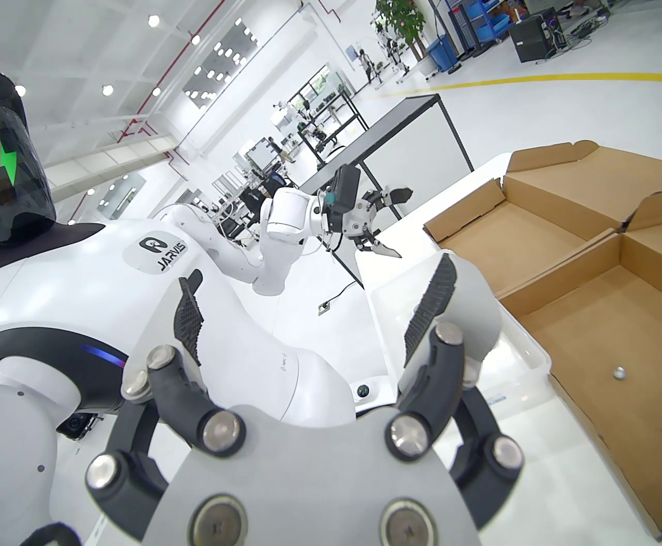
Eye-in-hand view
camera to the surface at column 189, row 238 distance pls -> The camera sees the surface at column 189, row 238 at a depth of 415 mm.
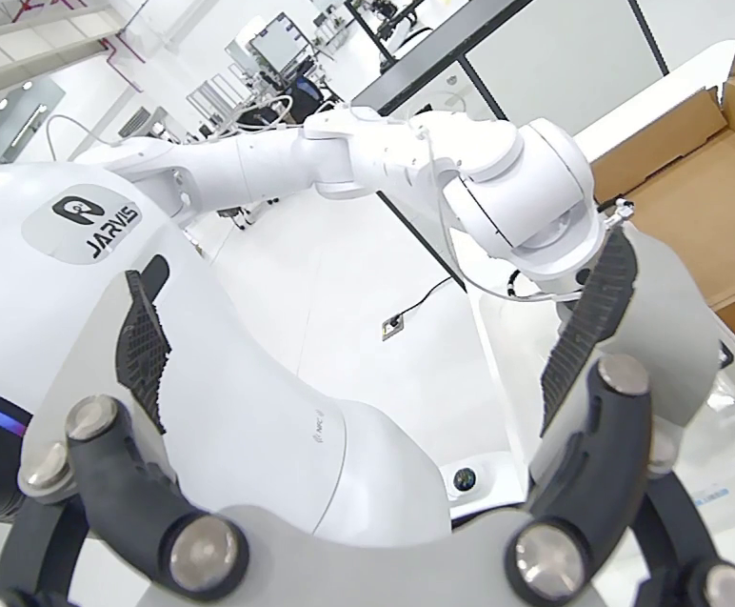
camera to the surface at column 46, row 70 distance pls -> The camera sees the surface at column 46, row 70 at a depth of 4942 mm.
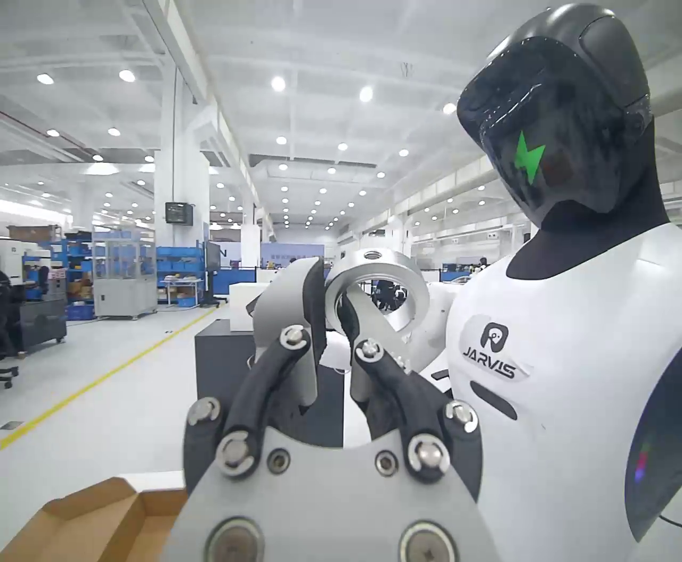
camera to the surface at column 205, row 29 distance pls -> The camera sees the surface at column 205, row 29 at a depth of 3872 mm.
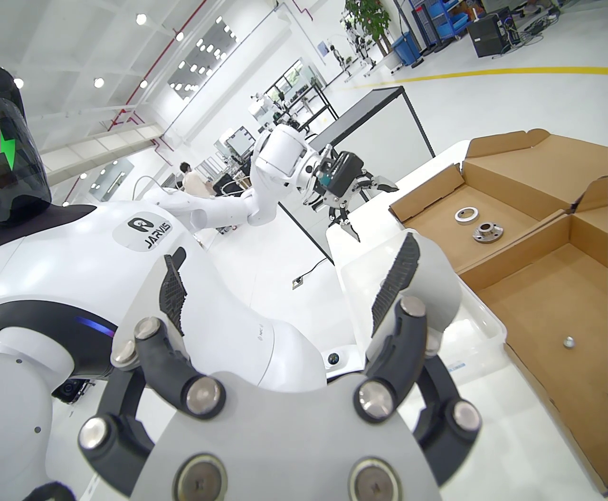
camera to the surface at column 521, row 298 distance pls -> The camera sees the surface at column 521, row 298 at a depth of 360 mm.
